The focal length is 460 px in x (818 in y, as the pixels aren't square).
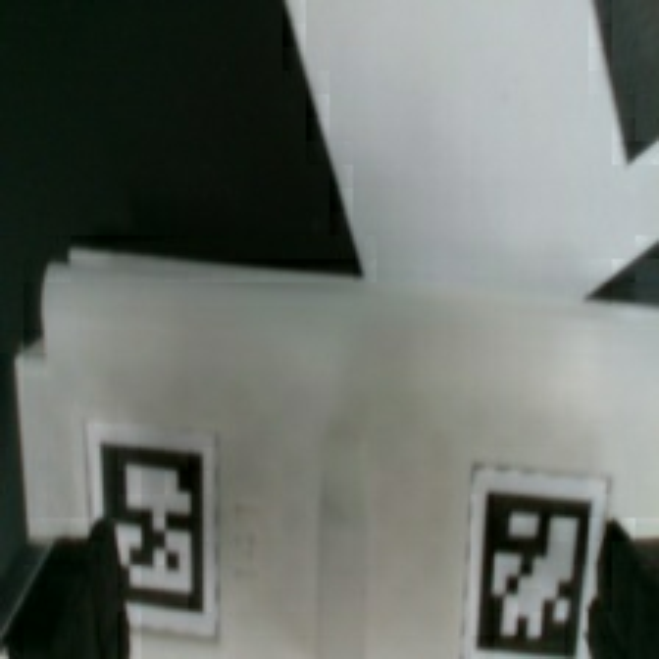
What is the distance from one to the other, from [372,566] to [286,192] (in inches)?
1.81

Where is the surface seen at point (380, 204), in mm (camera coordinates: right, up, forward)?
(10, 14, 96)

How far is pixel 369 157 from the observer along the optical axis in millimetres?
95

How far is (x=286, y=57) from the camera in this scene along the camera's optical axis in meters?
0.09

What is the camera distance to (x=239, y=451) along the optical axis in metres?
0.09

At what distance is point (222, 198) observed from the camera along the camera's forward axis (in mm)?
98

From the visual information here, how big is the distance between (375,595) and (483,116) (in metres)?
0.06

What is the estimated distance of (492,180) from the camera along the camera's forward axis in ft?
0.31

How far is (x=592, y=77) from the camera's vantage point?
0.299ft

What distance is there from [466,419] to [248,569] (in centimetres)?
4.6

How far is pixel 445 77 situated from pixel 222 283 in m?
0.05

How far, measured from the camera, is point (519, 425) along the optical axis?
8.7 centimetres

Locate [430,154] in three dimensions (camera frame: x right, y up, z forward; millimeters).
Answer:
(20, 19, 95)

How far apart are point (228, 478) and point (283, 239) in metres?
0.03

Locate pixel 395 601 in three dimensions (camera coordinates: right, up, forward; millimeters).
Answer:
(12, -31, 92)

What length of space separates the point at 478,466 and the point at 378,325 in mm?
24

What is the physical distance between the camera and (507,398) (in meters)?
0.09

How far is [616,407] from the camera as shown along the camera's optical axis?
0.09m
